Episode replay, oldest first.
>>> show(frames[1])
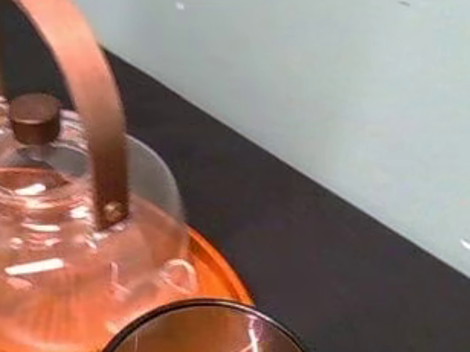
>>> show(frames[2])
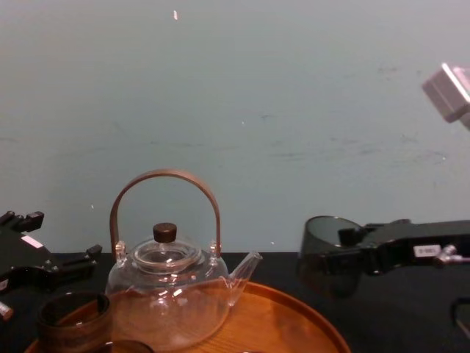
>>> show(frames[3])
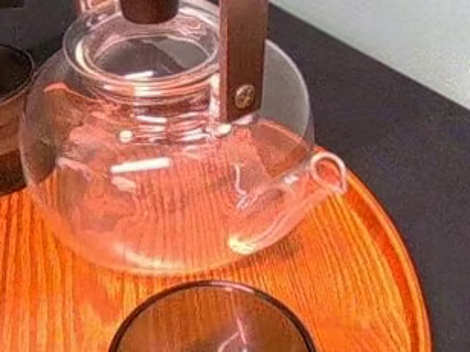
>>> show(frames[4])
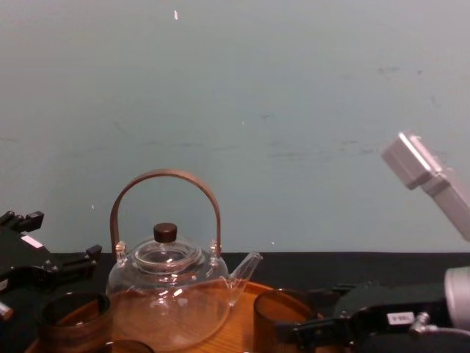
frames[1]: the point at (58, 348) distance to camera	294 mm
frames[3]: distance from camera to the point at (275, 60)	291 mm
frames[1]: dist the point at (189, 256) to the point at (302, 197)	108 mm
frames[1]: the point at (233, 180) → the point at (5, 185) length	204 mm
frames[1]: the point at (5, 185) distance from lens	285 mm
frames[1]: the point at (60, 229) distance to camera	278 mm
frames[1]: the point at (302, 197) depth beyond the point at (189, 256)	67 mm
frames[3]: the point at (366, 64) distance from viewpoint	442 mm
